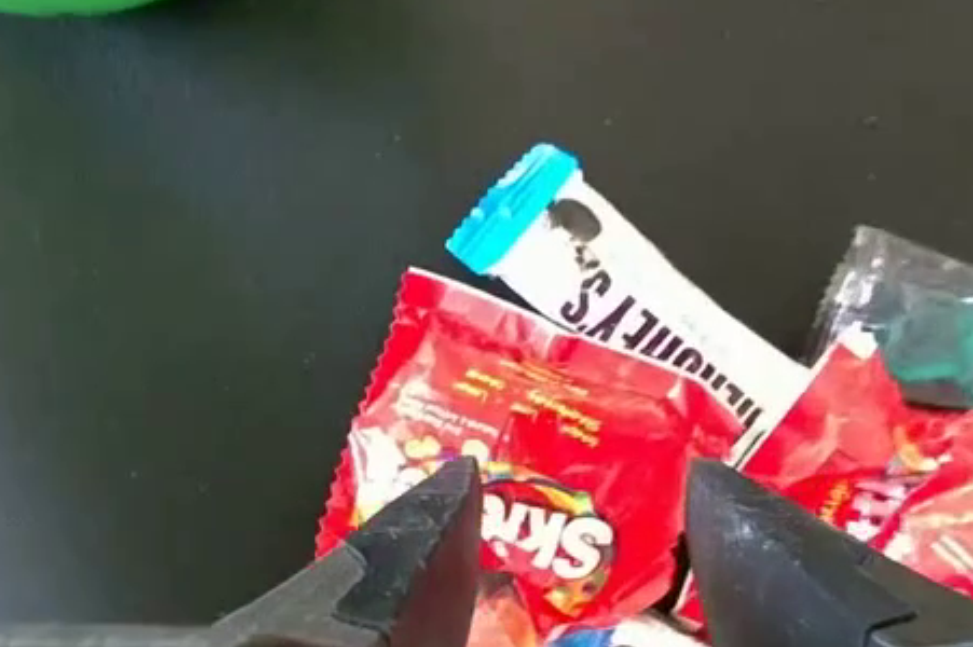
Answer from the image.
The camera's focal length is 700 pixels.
- Estimate how much forward motion is left before the fingertips draw even with the red candy packet at (581,423). Give it in millimetres. Digits only.
= 41
